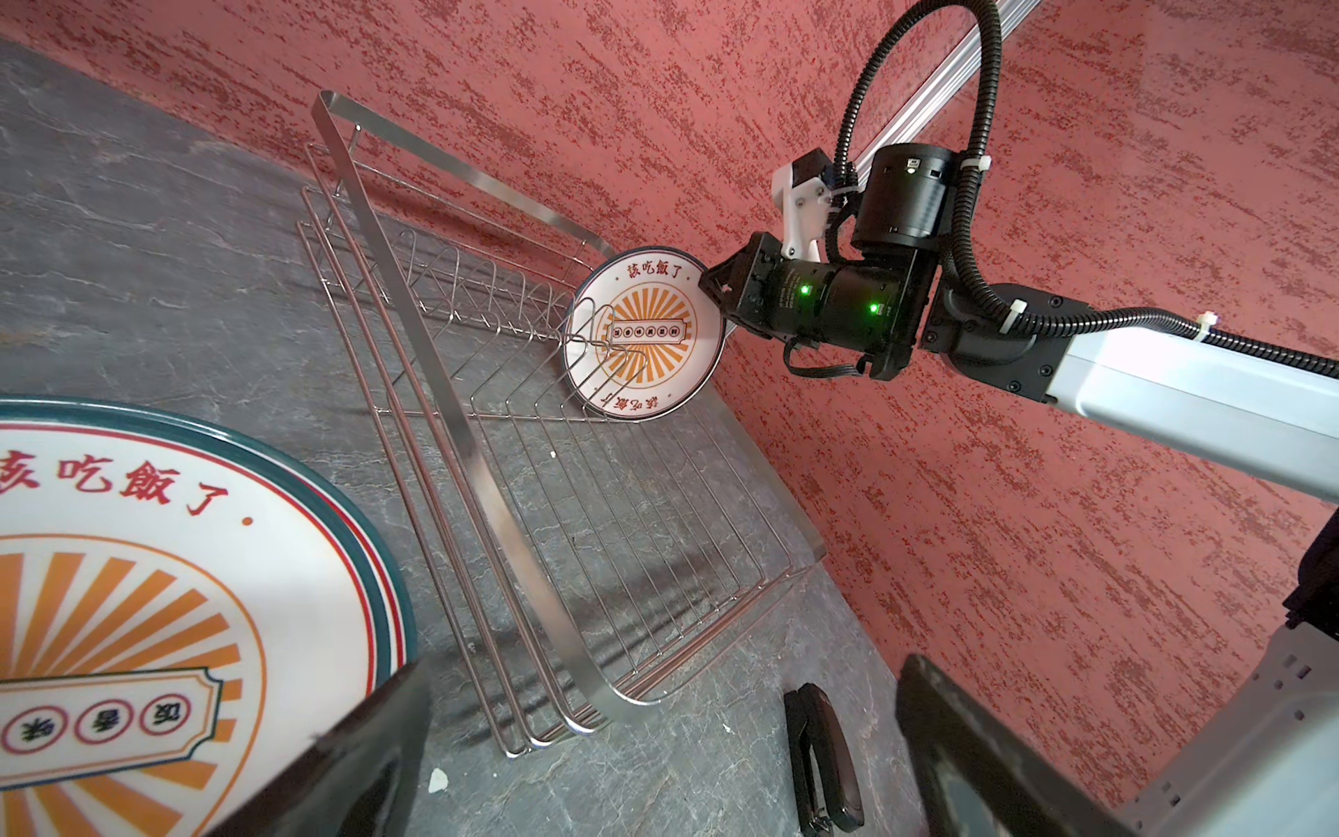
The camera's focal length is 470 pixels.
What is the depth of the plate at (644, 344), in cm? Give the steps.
Actual span ≈ 17.1 cm
Opposite edges: (612, 259), (669, 411)
Span in pixels = √((669 − 612)² + (411 − 259)²) = 162 px
Depth = focal length × actual span ÷ span in pixels = 470 × 17.1 ÷ 162 = 49.6 cm
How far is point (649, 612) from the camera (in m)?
0.376
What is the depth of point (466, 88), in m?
0.457
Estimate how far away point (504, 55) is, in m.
0.452
